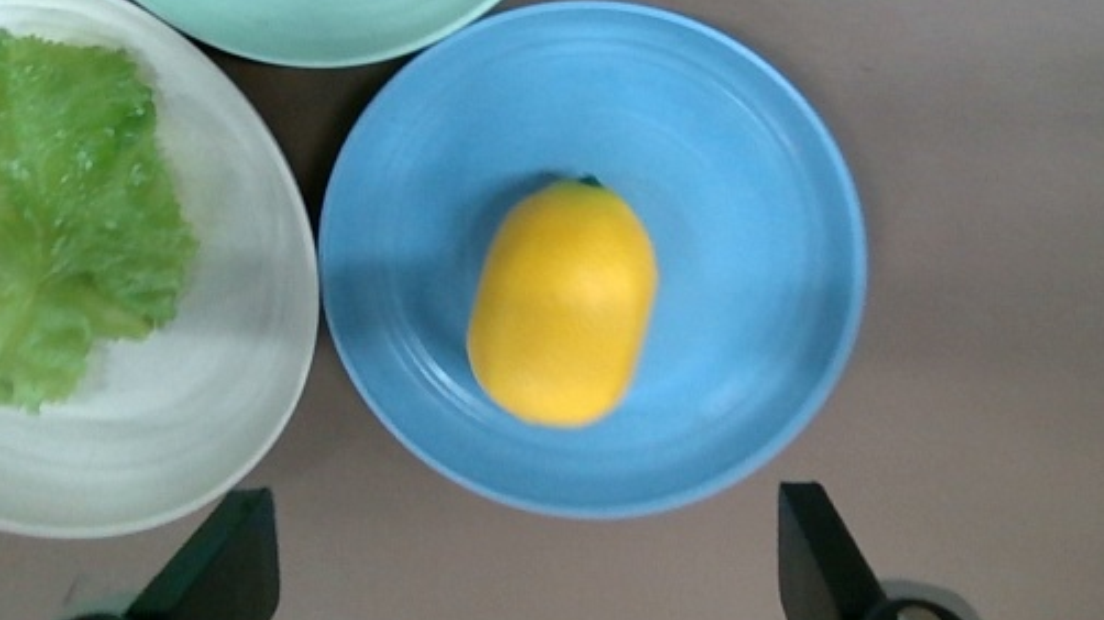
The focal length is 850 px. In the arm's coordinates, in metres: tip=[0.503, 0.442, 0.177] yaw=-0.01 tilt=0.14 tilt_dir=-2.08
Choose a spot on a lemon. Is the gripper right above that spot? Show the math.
Lemon: at (566, 291)
Going straight down, the gripper lands at: (570, 292)
Offset right in the picture: about -0.001 m
Offset up in the picture: about 0.000 m
Picture right, in the arm's axes = (cos(yaw), sin(yaw)) = (cos(-0.01), sin(-0.01)) = (1.000, -0.010)
Picture up, in the arm's axes = (-sin(yaw), cos(yaw)) = (0.010, 1.000)
Move = offset right * picture right + offset up * picture up = -0.001 * (1.000, -0.010) + 0.000 * (0.010, 1.000) = (-0.001, 0.000) m
Goal = tip + move = (0.503, 0.442) + (-0.001, 0.000) = (0.502, 0.442) m
Length of the move = sqrt((-0.001)^2 + 0.000^2) = 0.001 m
Lined up (within 0.02 m)? 0.001 < 0.02, so yes
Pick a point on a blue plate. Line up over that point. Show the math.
Blue plate: at (625, 93)
Going straight down, the gripper lands at: (570, 292)
Offset right in the picture: about 0.017 m
Offset up in the picture: about 0.057 m
Picture right, in the arm's axes = (cos(yaw), sin(yaw)) = (cos(-0.01), sin(-0.01)) = (1.000, -0.010)
Picture up, in the arm's axes = (-sin(yaw), cos(yaw)) = (0.010, 1.000)
Move = offset right * picture right + offset up * picture up = 0.017 * (1.000, -0.010) + 0.057 * (0.010, 1.000) = (0.018, 0.057) m
Goal = tip + move = (0.503, 0.442) + (0.018, 0.057) = (0.521, 0.499) m
Length of the move = sqrt(0.018^2 + 0.057^2) = 0.060 m
Lined up already (within 0.02 m)? 0.060 >= 0.02, so no
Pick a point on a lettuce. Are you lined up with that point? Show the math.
Lettuce: at (29, 214)
Going straight down, the gripper lands at: (570, 292)
Offset right in the picture: about -0.188 m
Offset up in the picture: about 0.022 m
Picture right, in the arm's axes = (cos(yaw), sin(yaw)) = (cos(-0.01), sin(-0.01)) = (1.000, -0.010)
Picture up, in the arm's axes = (-sin(yaw), cos(yaw)) = (0.010, 1.000)
Move = offset right * picture right + offset up * picture up = -0.188 * (1.000, -0.010) + 0.022 * (0.010, 1.000) = (-0.188, 0.024) m
Goal = tip + move = (0.503, 0.442) + (-0.188, 0.024) = (0.315, 0.466) m
Length of the move = sqrt((-0.188)^2 + 0.024^2) = 0.190 m
Lined up (within 0.02 m)? 0.190 >= 0.02, so no
